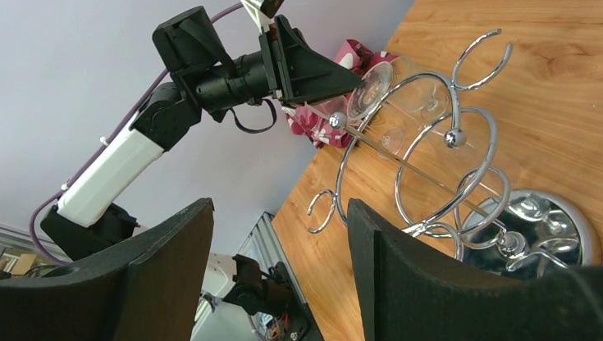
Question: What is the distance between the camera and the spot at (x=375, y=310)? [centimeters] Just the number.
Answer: 10.1

